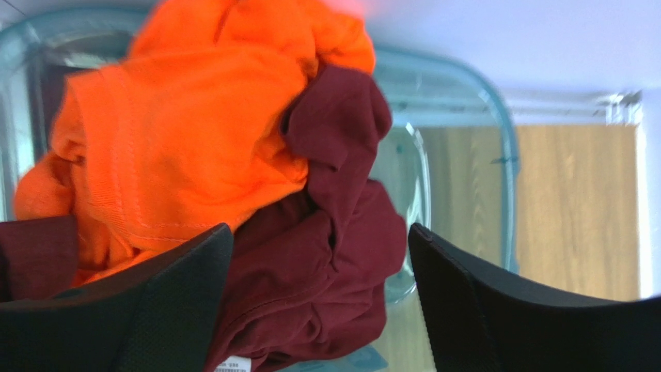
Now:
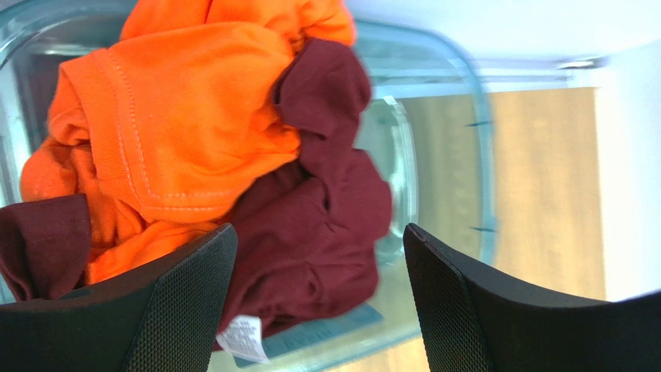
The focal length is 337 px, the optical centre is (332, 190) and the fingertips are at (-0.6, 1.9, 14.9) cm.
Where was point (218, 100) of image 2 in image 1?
[222, 126]
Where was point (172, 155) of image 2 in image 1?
[167, 181]
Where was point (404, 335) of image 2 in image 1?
out of view
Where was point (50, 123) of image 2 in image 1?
[53, 137]
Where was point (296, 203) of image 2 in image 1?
[298, 239]
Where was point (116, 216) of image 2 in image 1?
[109, 238]
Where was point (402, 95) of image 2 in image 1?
[422, 123]
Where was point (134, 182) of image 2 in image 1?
[124, 209]
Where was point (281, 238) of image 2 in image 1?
[278, 277]
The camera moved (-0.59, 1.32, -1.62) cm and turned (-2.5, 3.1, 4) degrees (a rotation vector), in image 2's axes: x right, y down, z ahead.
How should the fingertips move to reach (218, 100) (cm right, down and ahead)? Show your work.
Match in image 1: (222, 126)
Lens distortion: small
Corrected for the turn = (222, 126) rotated by (2.5, -3.1, -4) degrees = (195, 118)
Disparity in x = 195 - 218 = -23 px
Pixels from centre = 195 - 332 = -137 px
Depth = (focal length * move right - pixels from centre * move ahead) / disparity = (337 * (-0.59) - (-137) * (-1.62)) / (-23) = (-198.83 - 221.94) / (-23) = -420.77 / (-23) = 18.3 cm
Right of the camera = (x - centre x) * depth / focal length = (218 - 332) * 18.3 / 337 = -6.2 cm
Down from the camera = (y - centre y) * depth / focal length = (100 - 190) * 18.3 / 337 = -4.9 cm
From the fingertips = (right, down, depth) - fingertips = (-6.2, -4.9, 18.3) - (-0.6, 1.9, 14.9) = (-5.6, -6.8, 3.4) cm
Would closing now pinch that exact spot? no
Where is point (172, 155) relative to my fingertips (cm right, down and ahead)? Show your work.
Match in image 1: (167, 181)
Lens distortion: small
Corrected for the turn = (167, 181) rotated by (2.5, -3.1, -4) degrees = (143, 178)
Disparity in x = 143 - 172 = -29 px
Pixels from centre = 143 - 332 = -189 px
Depth = (focal length * move right - pixels from centre * move ahead) / disparity = (337 * (-0.59) - (-189) * (-1.62)) / (-29) = (-198.83 - 306.18) / (-29) = -505.01 / (-29) = 17.4 cm
Right of the camera = (x - centre x) * depth / focal length = (172 - 332) * 17.4 / 337 = -8.3 cm
Down from the camera = (y - centre y) * depth / focal length = (155 - 190) * 17.4 / 337 = -1.8 cm
From the fingertips = (right, down, depth) - fingertips = (-8.3, -1.8, 17.4) - (-0.6, 1.9, 14.9) = (-7.7, -3.7, 2.5) cm
Would closing now pinch that exact spot? no
